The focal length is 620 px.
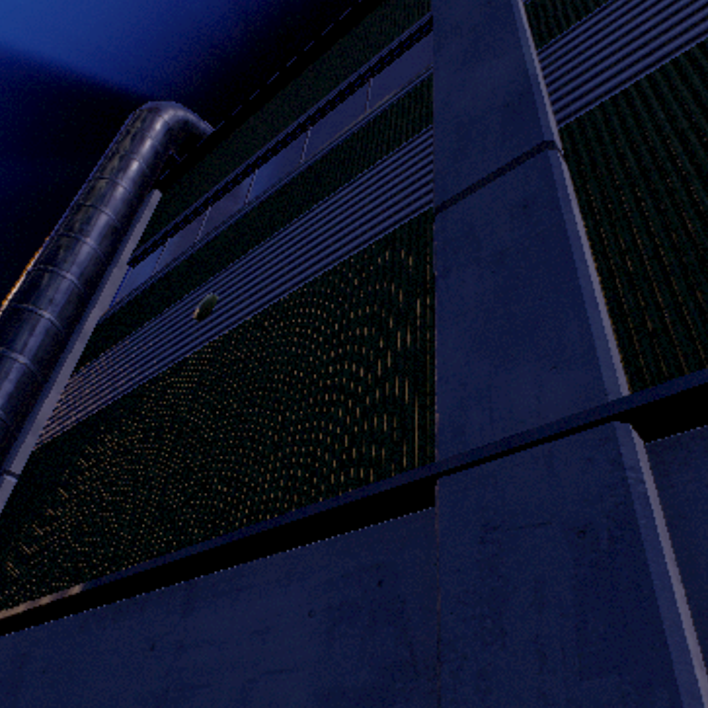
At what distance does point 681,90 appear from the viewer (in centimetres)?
439

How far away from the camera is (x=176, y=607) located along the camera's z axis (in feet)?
14.3

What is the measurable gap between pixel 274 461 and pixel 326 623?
5.08ft

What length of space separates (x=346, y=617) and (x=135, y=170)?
9759 millimetres

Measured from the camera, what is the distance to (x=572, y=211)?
4044 millimetres

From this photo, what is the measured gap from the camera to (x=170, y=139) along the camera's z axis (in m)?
12.4

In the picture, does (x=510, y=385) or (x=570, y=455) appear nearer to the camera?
(x=570, y=455)

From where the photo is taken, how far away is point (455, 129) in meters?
5.71

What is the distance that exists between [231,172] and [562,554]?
9664 mm

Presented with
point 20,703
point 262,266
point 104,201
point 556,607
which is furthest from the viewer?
point 104,201

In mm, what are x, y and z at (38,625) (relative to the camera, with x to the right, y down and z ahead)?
(-3009, 2577, 5538)

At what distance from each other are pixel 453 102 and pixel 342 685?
5.11 metres

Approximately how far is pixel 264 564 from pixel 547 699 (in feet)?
7.26

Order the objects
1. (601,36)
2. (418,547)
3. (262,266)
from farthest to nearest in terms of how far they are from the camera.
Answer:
(262,266), (601,36), (418,547)

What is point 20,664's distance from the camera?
5.28 m

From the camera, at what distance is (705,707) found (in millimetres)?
2035

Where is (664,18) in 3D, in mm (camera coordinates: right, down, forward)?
(2292, -2487, 5068)

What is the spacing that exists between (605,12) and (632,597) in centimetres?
520

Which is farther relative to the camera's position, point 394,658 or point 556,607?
point 394,658

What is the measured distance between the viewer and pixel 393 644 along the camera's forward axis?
10.1 ft

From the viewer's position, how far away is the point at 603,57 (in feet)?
17.3

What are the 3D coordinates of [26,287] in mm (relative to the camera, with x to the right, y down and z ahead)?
(-4583, -905, 8457)

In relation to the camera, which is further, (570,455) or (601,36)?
(601,36)
